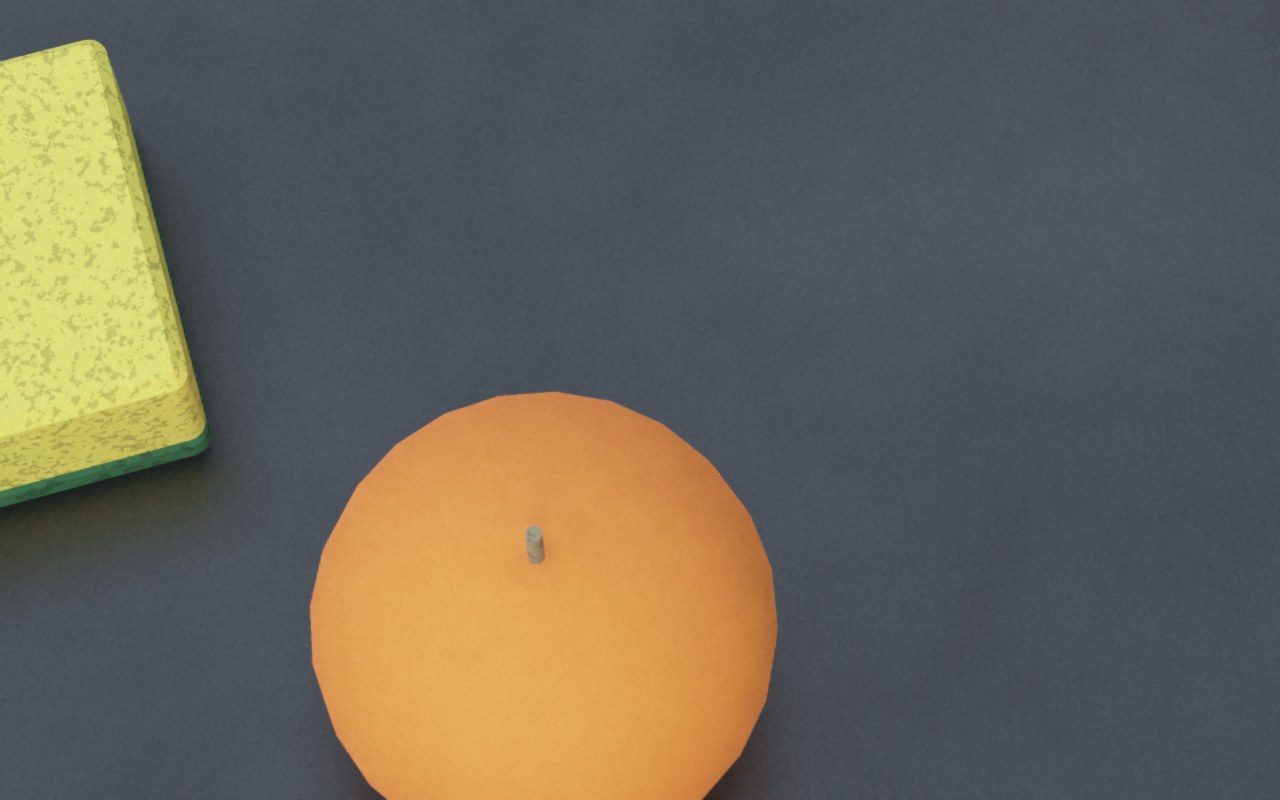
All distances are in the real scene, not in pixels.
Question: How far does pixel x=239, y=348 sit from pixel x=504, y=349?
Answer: About 1.8 in, straight-line.

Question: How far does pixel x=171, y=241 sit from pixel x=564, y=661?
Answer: About 5.3 in, straight-line.

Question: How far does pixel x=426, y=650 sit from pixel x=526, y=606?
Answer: About 0.6 in, straight-line.

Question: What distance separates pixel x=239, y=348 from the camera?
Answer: Around 22.0 in.

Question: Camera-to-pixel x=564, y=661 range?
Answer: It's 18.5 in away.

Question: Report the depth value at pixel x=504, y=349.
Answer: Around 21.9 in.

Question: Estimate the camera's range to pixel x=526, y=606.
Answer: It's 18.6 in away.

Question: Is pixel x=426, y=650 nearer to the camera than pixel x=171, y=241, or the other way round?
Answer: Pixel x=426, y=650 is closer.

